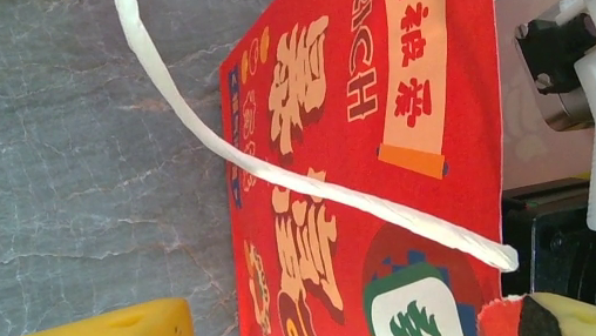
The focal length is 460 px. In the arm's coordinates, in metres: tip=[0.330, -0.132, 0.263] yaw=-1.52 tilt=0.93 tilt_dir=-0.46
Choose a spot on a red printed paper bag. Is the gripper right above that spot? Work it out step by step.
Red printed paper bag: at (365, 219)
Where the gripper would land: (145, 309)
Gap right in the image ≈ 0.033 m
Gap up in the image ≈ 0.029 m
Image right, in the arm's axes = (cos(yaw), sin(yaw)) = (cos(-1.52), sin(-1.52)) = (0.051, -0.999)
Image up, in the arm's axes = (-sin(yaw), cos(yaw)) = (0.999, 0.051)
Move = gap right × image right + gap up × image up = 0.033 × (0.051, -0.999) + 0.029 × (0.999, 0.051) = (0.031, -0.031) m
Goal = tip + move = (0.330, -0.132) + (0.031, -0.031) = (0.361, -0.163) m
Distance to move = √(0.031² + (-0.031)²) = 0.044 m
Lined up (within 0.02 m)? 0.044 ≥ 0.02, so no
